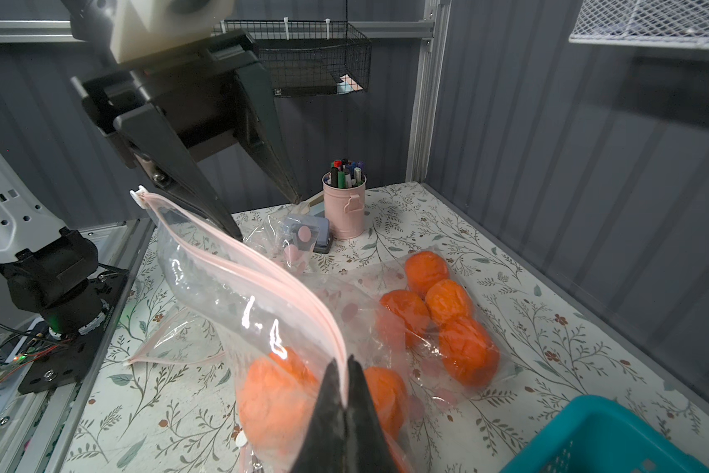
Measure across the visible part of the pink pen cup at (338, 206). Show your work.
Physical size ≈ 8.5 cm
Edge pixels: (324, 206), (364, 207)
Size in pixels = √((364 - 324)² + (207 - 206)²) = 40 px
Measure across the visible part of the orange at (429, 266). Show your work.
Physical size ≈ 6.7 cm
Edge pixels: (408, 283), (441, 257)
Size in pixels = √((441 - 408)² + (283 - 257)²) = 42 px
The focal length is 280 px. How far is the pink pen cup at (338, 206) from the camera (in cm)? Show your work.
Depth = focal length × physical size / size in pixels = 280 × 8.5 / 40 = 59.5 cm
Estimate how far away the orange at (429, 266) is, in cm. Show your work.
Depth = focal length × physical size / size in pixels = 280 × 6.7 / 42 = 44.7 cm
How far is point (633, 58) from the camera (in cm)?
37.4
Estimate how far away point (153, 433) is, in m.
0.32
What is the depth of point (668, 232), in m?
0.38
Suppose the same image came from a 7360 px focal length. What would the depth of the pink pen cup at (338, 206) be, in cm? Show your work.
Depth = focal length × physical size / size in pixels = 7360 × 8.5 / 40 = 1564.0 cm
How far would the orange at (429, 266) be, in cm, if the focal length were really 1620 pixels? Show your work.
Depth = focal length × physical size / size in pixels = 1620 × 6.7 / 42 = 258.4 cm
